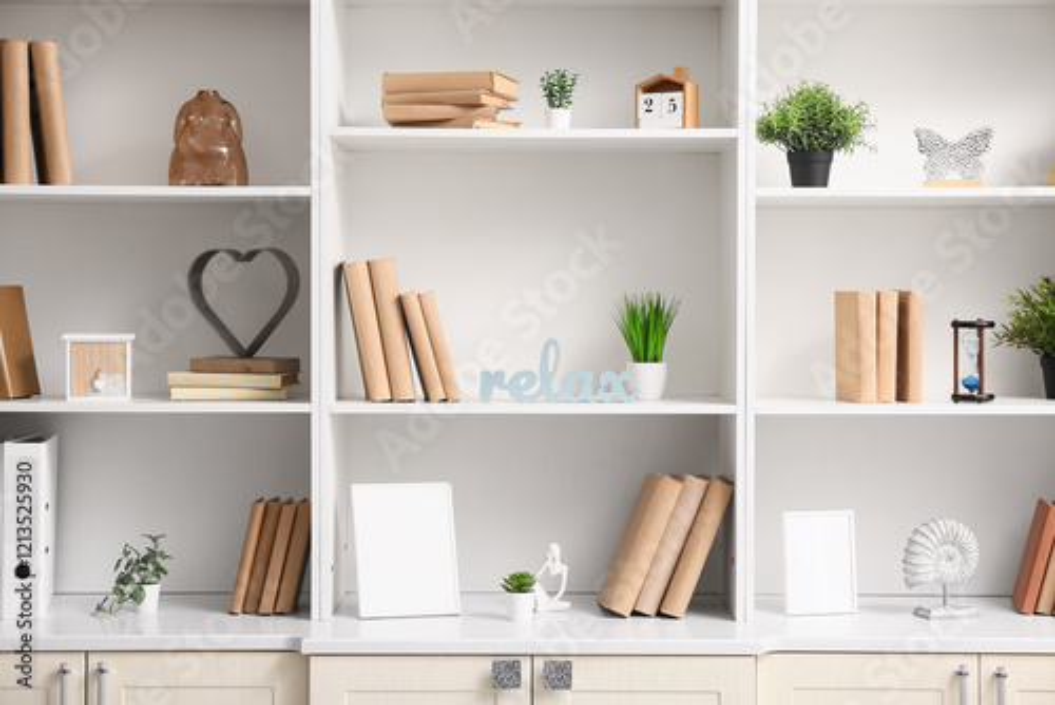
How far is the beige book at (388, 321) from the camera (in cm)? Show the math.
Opposite edges: (379, 259), (405, 401)
True size ≈ 29.8 cm
Size in pixels = √((405 - 379)² + (401 - 259)²) = 144 px
Focal length ≈ 1070 px
Depth = focal length · true size / size in pixels = 1070 · 29.8 / 144 = 221.4 cm
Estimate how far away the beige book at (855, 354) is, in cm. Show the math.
Opposite edges: (856, 291), (855, 402)
True size ≈ 23.1 cm
Size in pixels = √((856 - 855)² + (402 - 291)²) = 111 px
Depth = focal length · true size / size in pixels = 1070 · 23.1 / 111 = 222.7 cm
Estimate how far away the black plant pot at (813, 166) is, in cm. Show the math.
Opposite edges: (785, 158), (834, 158)
True size ≈ 10.2 cm
Size in pixels = 834 - 785 = 49 px
Depth = focal length · true size / size in pixels = 1070 · 10.2 / 49 = 222.7 cm
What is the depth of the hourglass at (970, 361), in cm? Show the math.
Opposite edges: (972, 319), (972, 402)
True size ≈ 17.8 cm
Size in pixels = 402 - 319 = 83 px
Depth = focal length · true size / size in pixels = 1070 · 17.8 / 83 = 229.5 cm
